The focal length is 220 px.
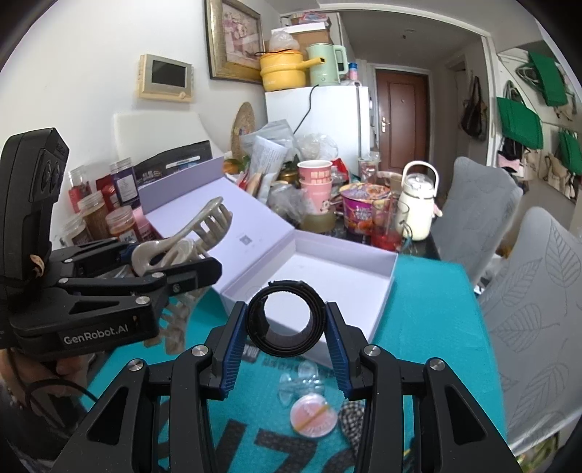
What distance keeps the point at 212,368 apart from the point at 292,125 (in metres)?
1.117

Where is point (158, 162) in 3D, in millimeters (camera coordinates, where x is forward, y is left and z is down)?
(442, 304, -203)

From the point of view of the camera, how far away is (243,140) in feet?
2.273

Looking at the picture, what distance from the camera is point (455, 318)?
282 millimetres

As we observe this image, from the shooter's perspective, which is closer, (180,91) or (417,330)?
(417,330)

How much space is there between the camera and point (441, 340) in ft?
0.853

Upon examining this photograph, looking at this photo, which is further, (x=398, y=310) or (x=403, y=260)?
(x=403, y=260)

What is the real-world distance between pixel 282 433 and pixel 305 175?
0.514 metres

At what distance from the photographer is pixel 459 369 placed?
21.0cm

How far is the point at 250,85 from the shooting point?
36.35 inches

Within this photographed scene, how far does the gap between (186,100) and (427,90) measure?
3.770m

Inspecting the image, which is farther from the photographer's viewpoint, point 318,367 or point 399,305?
point 399,305

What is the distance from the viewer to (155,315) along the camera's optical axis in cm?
8.6

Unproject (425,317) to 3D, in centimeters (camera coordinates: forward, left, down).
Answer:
(30.5, -22.9, 11.3)

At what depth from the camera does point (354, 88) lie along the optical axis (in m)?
0.799

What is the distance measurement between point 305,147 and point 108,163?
2.080 feet

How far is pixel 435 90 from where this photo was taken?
2.205 metres

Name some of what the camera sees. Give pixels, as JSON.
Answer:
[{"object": "open white box", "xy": [385, 291]}]
